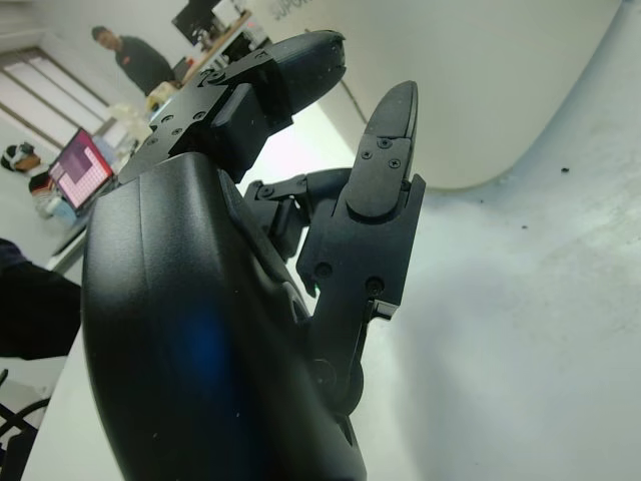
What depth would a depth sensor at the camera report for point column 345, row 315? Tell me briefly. Approximately 6.9 centimeters.
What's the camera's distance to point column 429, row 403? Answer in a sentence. It's roughly 13.0 centimeters from the lens.
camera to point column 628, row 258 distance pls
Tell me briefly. Estimated at 11.4 centimeters.
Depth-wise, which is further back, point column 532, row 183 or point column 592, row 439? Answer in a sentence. My answer is point column 532, row 183.
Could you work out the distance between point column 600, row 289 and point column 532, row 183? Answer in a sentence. It comes to 6.7 centimeters.
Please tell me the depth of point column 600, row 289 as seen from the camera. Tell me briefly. Estimated at 11.5 centimeters.
